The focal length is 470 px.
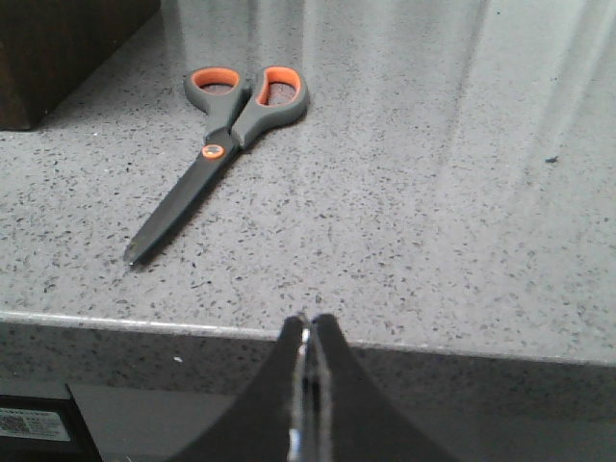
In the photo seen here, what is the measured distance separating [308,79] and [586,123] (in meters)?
0.190

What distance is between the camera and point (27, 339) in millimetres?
170

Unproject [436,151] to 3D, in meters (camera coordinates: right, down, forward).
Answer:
(0.072, -0.040, 0.272)

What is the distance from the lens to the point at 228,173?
0.798 feet

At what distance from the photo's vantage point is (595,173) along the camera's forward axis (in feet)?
0.858

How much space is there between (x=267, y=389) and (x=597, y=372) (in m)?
0.139

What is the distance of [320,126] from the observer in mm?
290

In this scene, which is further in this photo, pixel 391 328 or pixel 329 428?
pixel 391 328

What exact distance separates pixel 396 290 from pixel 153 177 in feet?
0.438

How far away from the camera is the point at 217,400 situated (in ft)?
0.609

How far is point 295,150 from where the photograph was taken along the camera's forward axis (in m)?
0.265

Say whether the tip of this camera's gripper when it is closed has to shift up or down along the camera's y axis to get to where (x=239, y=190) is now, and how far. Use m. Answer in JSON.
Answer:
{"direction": "up", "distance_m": 0.047}

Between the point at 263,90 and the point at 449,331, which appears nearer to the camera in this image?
the point at 449,331

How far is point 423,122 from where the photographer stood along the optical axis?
30.0 cm

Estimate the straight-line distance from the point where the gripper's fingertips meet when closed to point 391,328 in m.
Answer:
0.060

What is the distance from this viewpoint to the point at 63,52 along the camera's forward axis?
0.950ft

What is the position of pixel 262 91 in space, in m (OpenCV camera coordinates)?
(-0.031, -0.082, 0.300)

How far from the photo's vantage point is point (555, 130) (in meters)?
0.301

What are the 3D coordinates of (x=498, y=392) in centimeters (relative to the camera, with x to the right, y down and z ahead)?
(6.8, 6.2, 17.3)

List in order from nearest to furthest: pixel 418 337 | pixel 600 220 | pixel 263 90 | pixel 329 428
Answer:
pixel 329 428 → pixel 418 337 → pixel 600 220 → pixel 263 90

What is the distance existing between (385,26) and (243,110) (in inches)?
9.31

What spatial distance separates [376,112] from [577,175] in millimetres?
123

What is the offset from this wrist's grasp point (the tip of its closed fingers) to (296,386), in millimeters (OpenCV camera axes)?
(-3, -3, -36)

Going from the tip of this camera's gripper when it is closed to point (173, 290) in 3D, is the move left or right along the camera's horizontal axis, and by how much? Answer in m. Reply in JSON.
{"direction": "left", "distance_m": 0.053}

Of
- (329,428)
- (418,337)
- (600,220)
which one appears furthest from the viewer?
(600,220)

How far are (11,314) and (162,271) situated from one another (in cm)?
5.2

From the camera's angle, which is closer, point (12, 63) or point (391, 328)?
point (391, 328)
